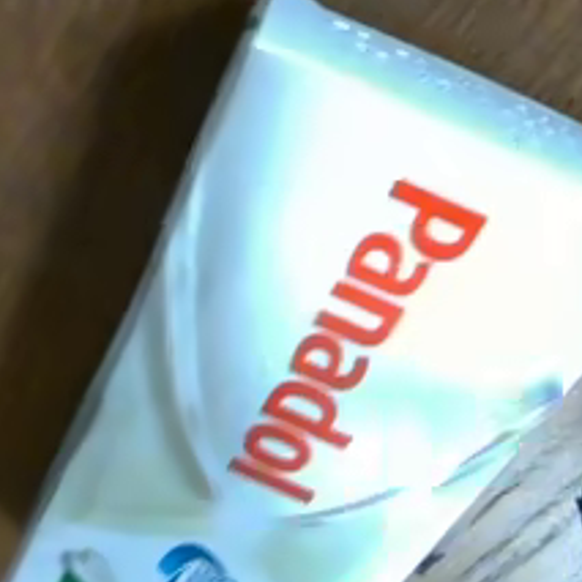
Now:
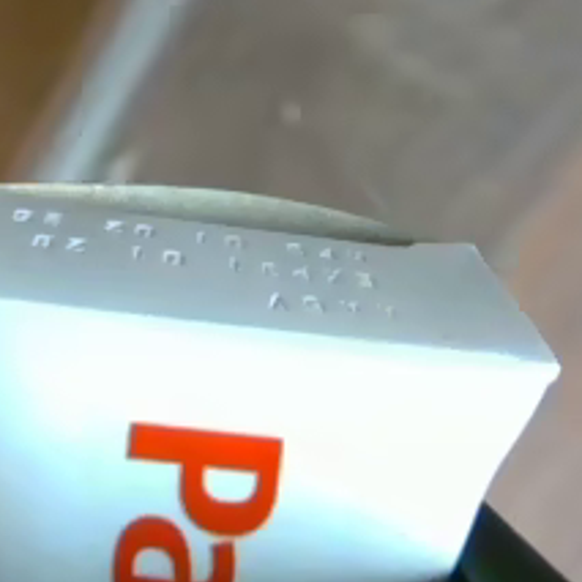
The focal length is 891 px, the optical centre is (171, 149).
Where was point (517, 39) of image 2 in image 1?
out of view
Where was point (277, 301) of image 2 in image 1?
moved
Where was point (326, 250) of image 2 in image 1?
moved
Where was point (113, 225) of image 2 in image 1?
moved
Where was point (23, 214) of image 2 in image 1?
moved
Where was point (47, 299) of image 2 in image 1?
moved
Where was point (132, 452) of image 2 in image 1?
moved
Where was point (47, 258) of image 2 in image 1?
moved
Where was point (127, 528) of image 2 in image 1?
moved
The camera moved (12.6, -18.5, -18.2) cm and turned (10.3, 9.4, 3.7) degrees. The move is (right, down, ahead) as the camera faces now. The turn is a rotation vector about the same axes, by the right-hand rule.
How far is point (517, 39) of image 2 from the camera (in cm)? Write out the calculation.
In image 1: out of view, so can't triangulate
Estimated depth ≈ 23.3 cm
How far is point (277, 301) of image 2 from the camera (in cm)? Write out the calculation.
In image 1: it moved, so can't triangulate
Estimated depth ≈ 6.3 cm
